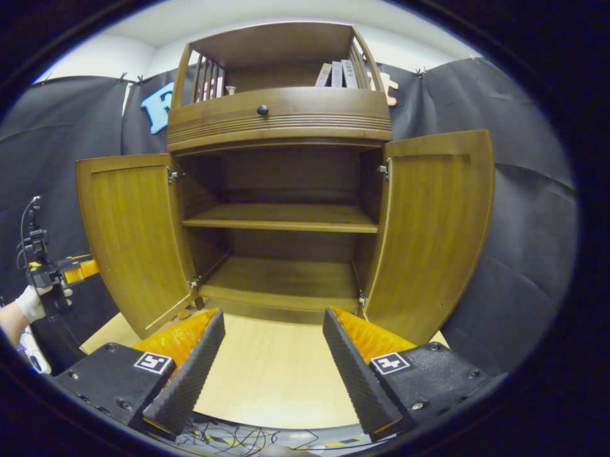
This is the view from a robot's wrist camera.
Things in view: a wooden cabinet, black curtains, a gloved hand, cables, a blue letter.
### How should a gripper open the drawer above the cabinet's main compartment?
Grip the dark round knob on its front and pull it gently straight outward.

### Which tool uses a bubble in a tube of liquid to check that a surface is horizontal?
A spirit level

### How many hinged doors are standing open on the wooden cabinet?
Two hinged doors are standing open on the cabinet.

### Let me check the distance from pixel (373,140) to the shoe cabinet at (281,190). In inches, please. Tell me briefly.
Around 18.7 inches, point to point.

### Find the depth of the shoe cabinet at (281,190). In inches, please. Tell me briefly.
Its depth is about 31.4 inches.

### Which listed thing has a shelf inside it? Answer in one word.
Cabinet

